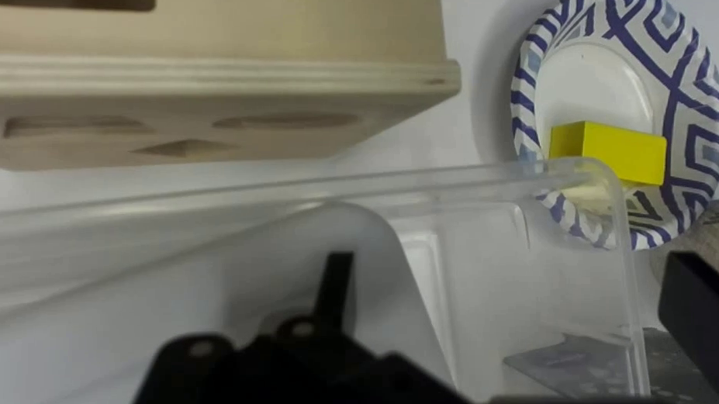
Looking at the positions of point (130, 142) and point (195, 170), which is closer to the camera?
point (130, 142)

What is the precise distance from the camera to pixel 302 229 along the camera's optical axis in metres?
0.162

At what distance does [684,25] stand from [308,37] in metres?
0.270

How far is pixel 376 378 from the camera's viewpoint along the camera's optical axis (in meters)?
0.092

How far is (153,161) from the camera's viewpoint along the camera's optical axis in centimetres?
25.2

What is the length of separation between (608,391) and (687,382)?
53 millimetres

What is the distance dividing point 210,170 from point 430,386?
0.667ft

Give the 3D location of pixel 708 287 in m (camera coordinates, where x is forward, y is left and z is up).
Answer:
(0.129, -0.082, -0.020)

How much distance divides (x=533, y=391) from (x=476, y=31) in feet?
0.657

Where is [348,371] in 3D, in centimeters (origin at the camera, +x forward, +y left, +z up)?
(9.6, 0.2, -2.9)

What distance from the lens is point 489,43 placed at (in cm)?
32.4

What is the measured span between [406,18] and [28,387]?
0.137 metres

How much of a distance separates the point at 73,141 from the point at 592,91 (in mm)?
284

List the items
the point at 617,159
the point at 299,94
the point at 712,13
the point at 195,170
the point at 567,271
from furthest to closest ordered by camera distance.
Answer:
the point at 712,13 > the point at 617,159 > the point at 195,170 > the point at 567,271 > the point at 299,94

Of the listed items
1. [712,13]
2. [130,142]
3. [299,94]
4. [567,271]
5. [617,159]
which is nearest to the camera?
[299,94]

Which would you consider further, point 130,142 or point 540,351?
point 540,351

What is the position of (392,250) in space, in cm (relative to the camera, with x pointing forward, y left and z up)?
(17.0, -1.0, -1.4)

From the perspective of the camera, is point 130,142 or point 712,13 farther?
point 712,13

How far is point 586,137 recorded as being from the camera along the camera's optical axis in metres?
0.304

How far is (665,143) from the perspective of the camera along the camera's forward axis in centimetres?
32.0

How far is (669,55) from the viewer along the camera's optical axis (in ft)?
1.099

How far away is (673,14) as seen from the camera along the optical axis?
0.321 meters

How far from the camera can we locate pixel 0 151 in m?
0.195
